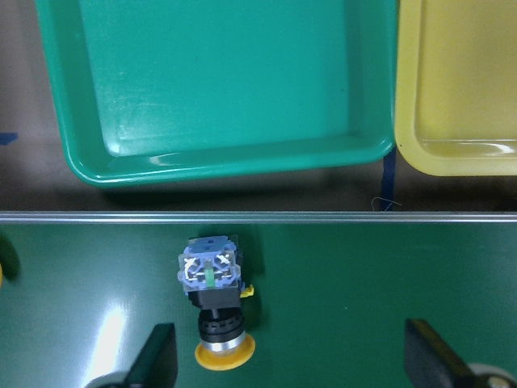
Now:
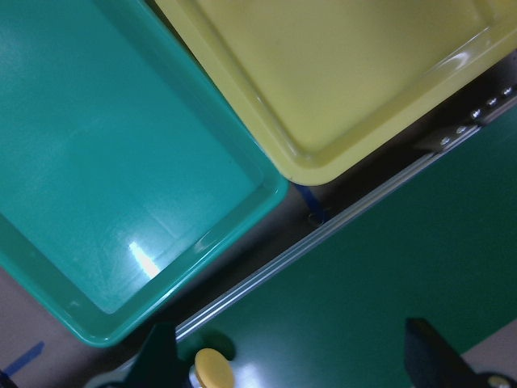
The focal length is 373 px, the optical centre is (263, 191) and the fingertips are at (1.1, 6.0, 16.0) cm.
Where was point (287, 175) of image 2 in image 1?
[398, 140]
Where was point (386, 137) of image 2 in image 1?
[507, 171]
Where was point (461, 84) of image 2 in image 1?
out of view
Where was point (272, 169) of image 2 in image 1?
[385, 126]
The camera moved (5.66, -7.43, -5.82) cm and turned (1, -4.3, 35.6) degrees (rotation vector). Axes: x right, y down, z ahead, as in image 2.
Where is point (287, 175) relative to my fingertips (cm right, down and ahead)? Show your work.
In image 1: (398, 140)
Lens distortion: small
With the camera's turn undone = (398, 140) rotated by (-1, 4.3, -35.6) degrees = (373, 66)
Shift in y = 66 - 175 = -109 px
Pixels from centre = 66 - 191 = -125 px
Depth = (focal length · move down - pixels from centre · move ahead) / shift = (373 · (-7.43) - (-125) · (-5.82)) / (-109) = (-2771.39 - 727.5) / (-109) = -3498.89 / (-109) = 32.1 cm
Right of the camera = (x - centre x) · depth / focal length = (287 - 263) · 32.1 / 373 = 2.1 cm
Down from the camera = (y - centre y) · depth / focal length = (175 - 191) · 32.1 / 373 = -1.4 cm
From the fingertips = (right, down, depth) - fingertips = (2.1, -1.4, 32.1) - (1.1, 6.0, 16.0) = (1.0, -7.4, 16.1) cm
Is that point where the fingertips would close? no
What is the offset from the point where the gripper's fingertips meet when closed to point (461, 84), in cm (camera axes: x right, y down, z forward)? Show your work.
In image 1: out of view, so can't triangulate
Estimated depth ≈ 31.2 cm
Right of the camera = (x - centre x) · depth / focal length = (461 - 263) · 31.2 / 373 = 16.6 cm
Down from the camera = (y - centre y) · depth / focal length = (84 - 191) · 31.2 / 373 = -9.0 cm
From the fingertips = (right, down, depth) - fingertips = (16.6, -9.0, 31.2) - (1.1, 6.0, 16.0) = (15.5, -15.0, 15.2) cm
Is that point where the fingertips would close? no
